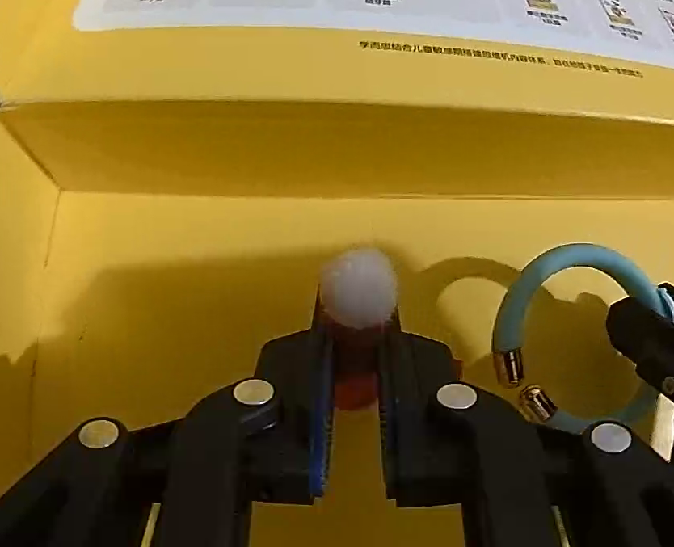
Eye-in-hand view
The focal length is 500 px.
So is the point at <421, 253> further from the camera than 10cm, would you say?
yes
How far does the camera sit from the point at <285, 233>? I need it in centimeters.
16.9cm
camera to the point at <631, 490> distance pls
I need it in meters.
0.055m
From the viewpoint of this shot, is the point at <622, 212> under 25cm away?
yes
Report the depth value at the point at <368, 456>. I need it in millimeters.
150mm
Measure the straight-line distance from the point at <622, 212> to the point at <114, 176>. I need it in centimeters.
19.4cm
